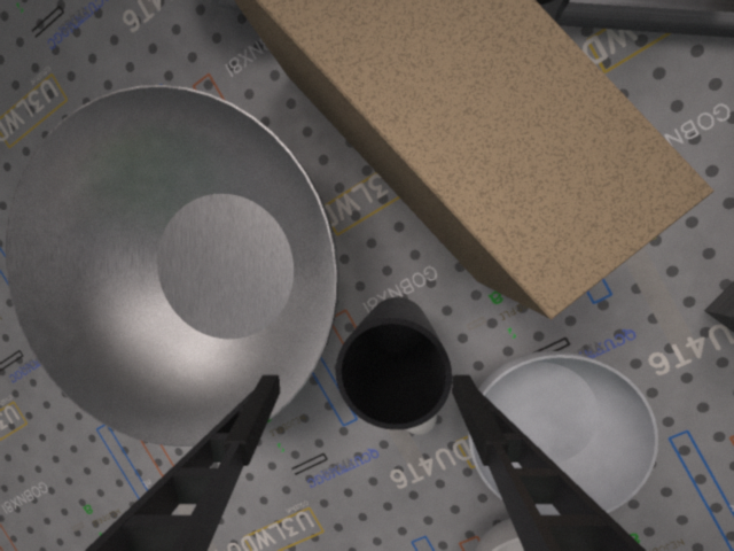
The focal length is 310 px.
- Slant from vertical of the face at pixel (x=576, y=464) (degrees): 44°
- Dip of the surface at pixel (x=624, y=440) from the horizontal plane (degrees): 61°
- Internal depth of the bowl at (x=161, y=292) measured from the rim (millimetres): 64 millimeters
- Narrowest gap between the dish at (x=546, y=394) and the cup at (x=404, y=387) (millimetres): 40 millimeters
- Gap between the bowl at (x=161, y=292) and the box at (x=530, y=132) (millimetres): 31 millimeters
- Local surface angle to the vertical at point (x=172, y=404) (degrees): 30°
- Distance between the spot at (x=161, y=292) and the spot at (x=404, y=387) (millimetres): 209 millimeters
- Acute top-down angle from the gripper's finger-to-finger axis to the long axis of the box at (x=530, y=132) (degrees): 47°
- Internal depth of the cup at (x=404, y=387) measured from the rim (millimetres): 85 millimeters
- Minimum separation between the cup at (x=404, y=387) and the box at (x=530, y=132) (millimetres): 38 millimeters
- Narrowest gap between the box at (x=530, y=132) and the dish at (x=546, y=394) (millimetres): 51 millimeters
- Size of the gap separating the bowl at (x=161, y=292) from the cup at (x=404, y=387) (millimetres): 12 millimeters
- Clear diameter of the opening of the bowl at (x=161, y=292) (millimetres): 209 millimeters
